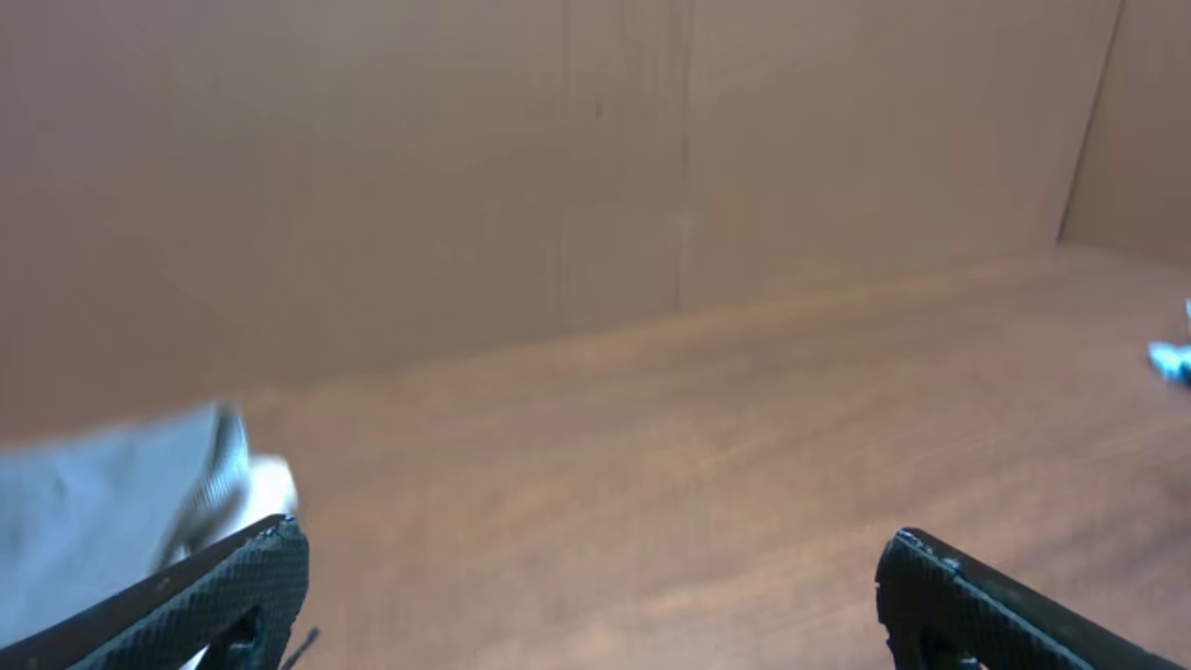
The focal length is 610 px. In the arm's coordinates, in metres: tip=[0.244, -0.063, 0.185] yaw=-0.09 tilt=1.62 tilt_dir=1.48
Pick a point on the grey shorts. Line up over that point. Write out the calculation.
Grey shorts: at (93, 494)
Spot straight below the gripper: below the picture
Offset right in the picture: about -0.251 m
Offset up in the picture: about 0.164 m
Picture right, in the arm's axes = (cos(yaw), sin(yaw)) = (cos(-0.09), sin(-0.09)) = (0.996, -0.090)
Picture up, in the arm's axes = (-sin(yaw), cos(yaw)) = (0.090, 0.996)
Move = offset right * picture right + offset up * picture up = -0.251 * (0.996, -0.090) + 0.164 * (0.090, 0.996) = (-0.235, 0.186) m
Goal = tip + move = (0.244, -0.063) + (-0.235, 0.186) = (0.009, 0.123) m
Distance to move = sqrt((-0.235)^2 + 0.186^2) = 0.300 m
Lined up to begin with (within 0.02 m)? 0.300 >= 0.02, so no
